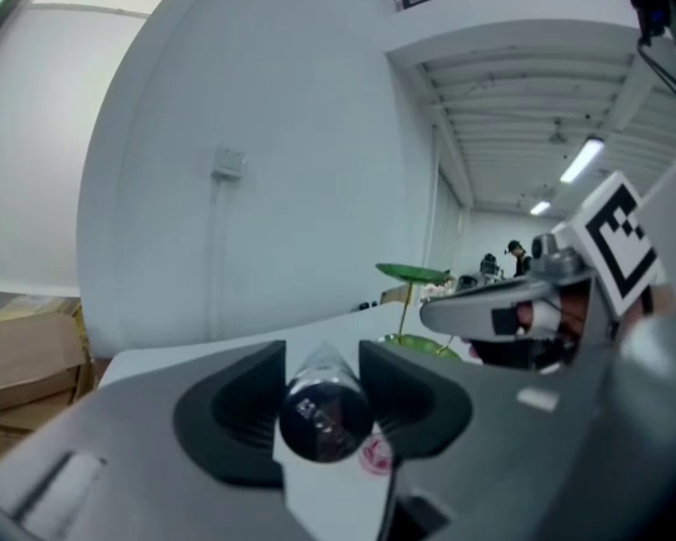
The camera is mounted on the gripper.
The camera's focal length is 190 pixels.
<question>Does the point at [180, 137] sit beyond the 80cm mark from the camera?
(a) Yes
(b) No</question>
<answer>(b) No</answer>
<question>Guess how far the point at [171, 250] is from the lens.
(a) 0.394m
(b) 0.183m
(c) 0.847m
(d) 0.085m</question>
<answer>(a) 0.394m</answer>
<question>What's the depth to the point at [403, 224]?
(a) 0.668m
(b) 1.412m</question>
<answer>(b) 1.412m</answer>
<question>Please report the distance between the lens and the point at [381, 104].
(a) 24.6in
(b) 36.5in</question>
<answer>(b) 36.5in</answer>
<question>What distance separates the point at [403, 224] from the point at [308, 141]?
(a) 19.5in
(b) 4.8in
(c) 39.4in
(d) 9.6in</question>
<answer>(c) 39.4in</answer>
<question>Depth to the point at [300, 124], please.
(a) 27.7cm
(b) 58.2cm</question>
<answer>(b) 58.2cm</answer>
